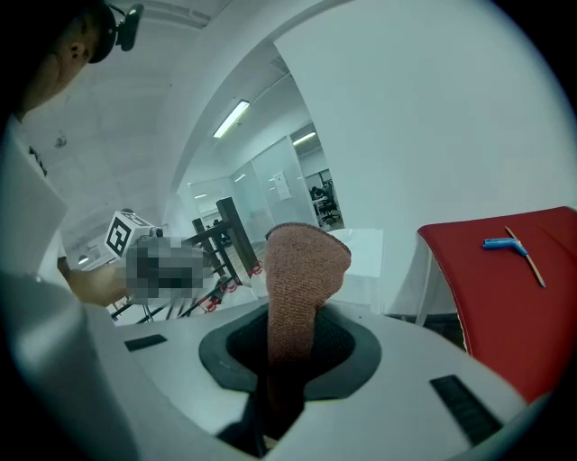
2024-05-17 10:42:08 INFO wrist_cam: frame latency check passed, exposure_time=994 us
For this image, determine the depth of the spot at 341,232. (in meters) Reply in plain English.
In this image, the depth of the spot at 341,232 is roughly 0.50 metres.

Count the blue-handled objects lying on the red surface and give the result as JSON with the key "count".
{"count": 1}

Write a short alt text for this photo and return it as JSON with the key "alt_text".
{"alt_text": "Fisheye view of a brown cloth held up by a gripper in a white room, with a red surface to the right and a person at the left edge."}

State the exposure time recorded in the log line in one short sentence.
The recorded exposure time is 994 us.

What is the direct line distance between the cloth near 302,269 and the point near 368,256? (in meters) Reply in plain English.
In the real scene, the cloth near 302,269 and the point near 368,256 are separated by 0.33 metres, point to point.

Tell me how far into the scene the point near 368,256 sits, measured from the camera. (in meters) Reply in plain English.
The depth of the point near 368,256 is 0.33 metres.

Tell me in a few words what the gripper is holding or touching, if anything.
A brown cloth

which one closer to camera, the cloth near 302,269 or the spot at 249,128? Reply in plain English.
Weighing the cloth near 302,269 against the spot at 249,128 for camera distance, the nearer is the cloth near 302,269.

